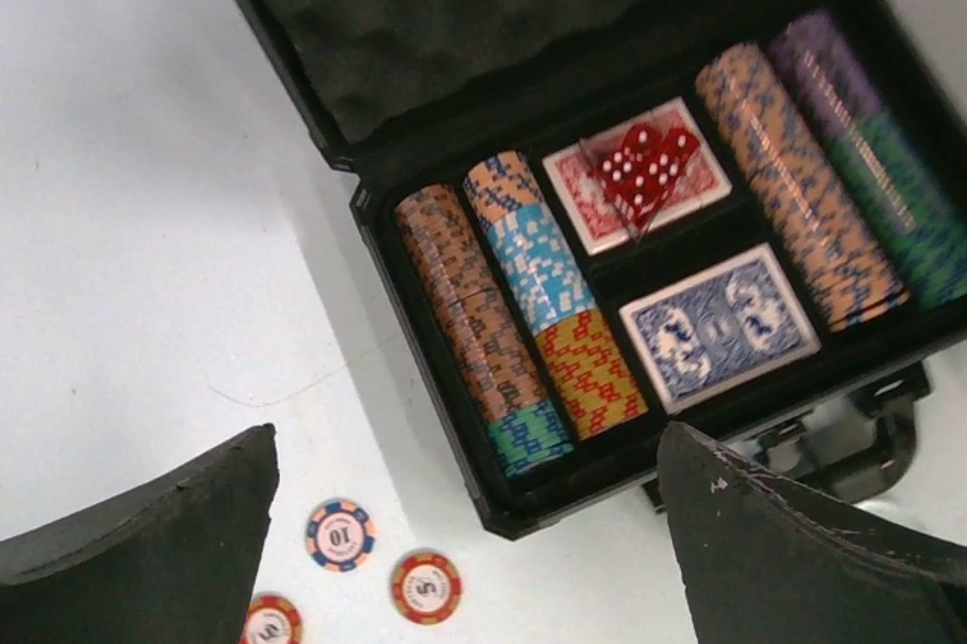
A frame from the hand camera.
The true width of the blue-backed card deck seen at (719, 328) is 8.9 cm.
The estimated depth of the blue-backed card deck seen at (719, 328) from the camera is 35.8 cm.
